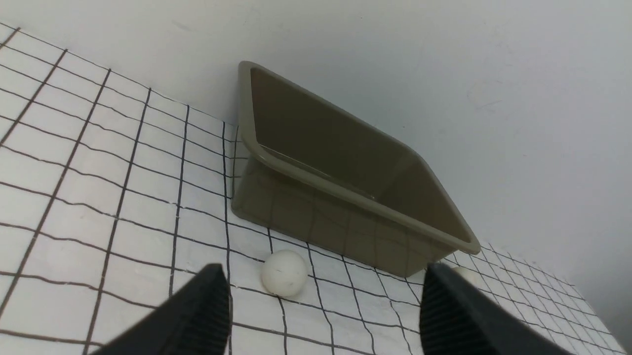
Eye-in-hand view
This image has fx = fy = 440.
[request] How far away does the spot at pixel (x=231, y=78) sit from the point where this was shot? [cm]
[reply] roughly 56.6 centimeters
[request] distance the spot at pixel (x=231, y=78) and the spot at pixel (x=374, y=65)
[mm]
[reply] roughly 187 millimeters
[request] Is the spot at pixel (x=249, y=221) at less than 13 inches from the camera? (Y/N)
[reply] N
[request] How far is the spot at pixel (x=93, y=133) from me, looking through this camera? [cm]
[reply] roughly 41.9 centimeters
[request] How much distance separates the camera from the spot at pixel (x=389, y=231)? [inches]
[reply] roughly 18.4 inches
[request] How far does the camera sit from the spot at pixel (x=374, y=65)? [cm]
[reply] roughly 58.7 centimeters
